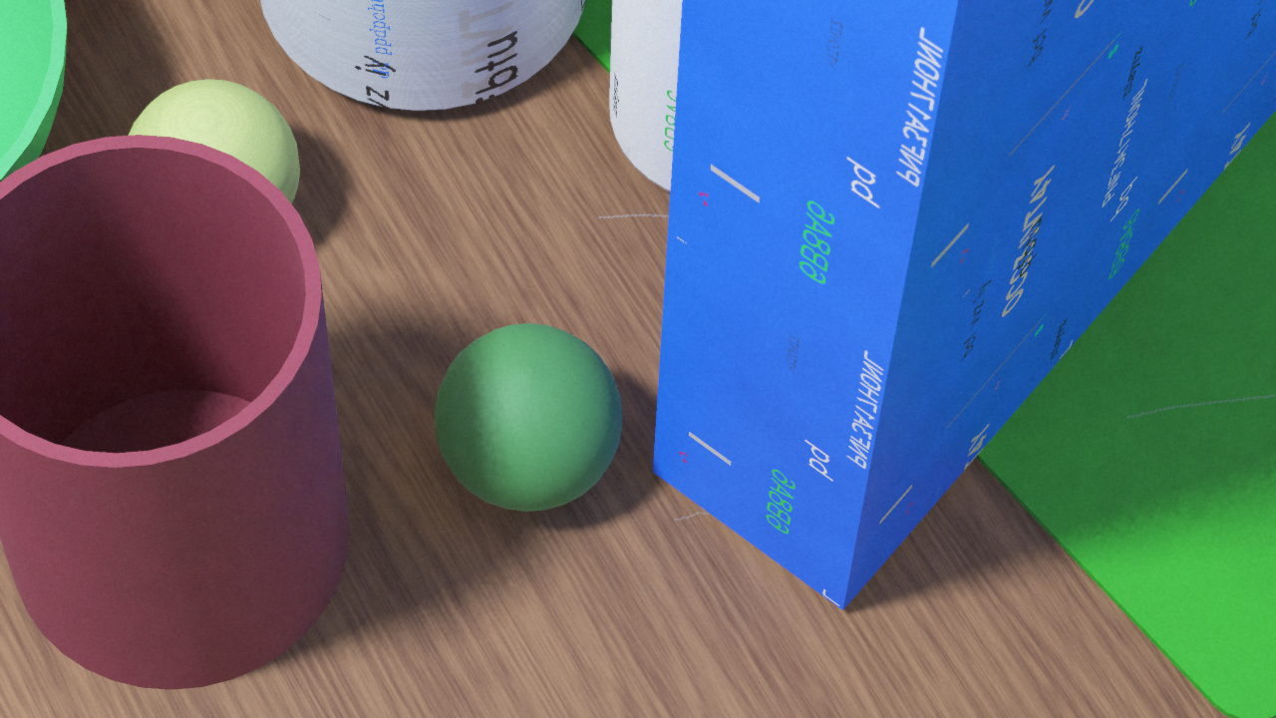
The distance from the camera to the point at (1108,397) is 72.0 centimeters.
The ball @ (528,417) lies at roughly 67.2 centimeters from the camera.
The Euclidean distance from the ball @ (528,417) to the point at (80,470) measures 11.2 centimeters.
